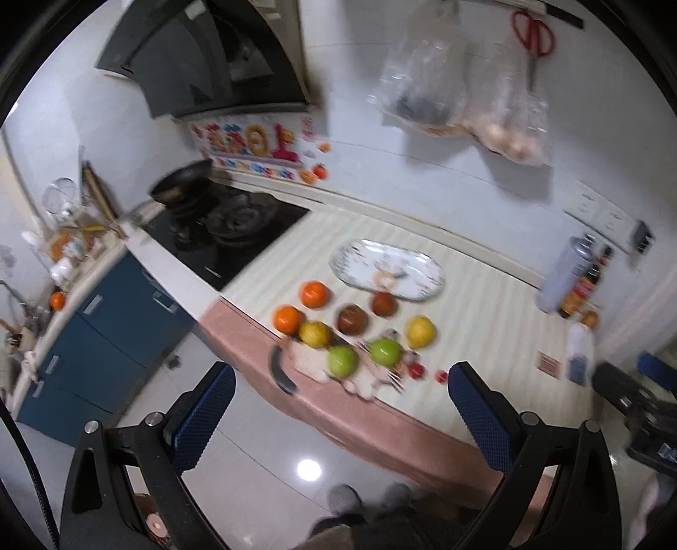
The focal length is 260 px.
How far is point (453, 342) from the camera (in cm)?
51.6
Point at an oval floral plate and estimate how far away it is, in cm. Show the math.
Position in the image: (365, 264)
Edges: (331, 256), (444, 283)
Size in the image = sqrt((444 - 331)**2 + (283 - 256)**2) = 116 px
True size ~ 28.8 cm
Distance = focal length * true size / size in the image = 260 * 28.8 / 116 = 64.6 cm
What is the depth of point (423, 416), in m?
0.43
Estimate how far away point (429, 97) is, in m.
0.33
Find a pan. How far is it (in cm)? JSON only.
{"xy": [189, 182], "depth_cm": 78.7}
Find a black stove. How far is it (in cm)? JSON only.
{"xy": [191, 229], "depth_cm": 80.4}
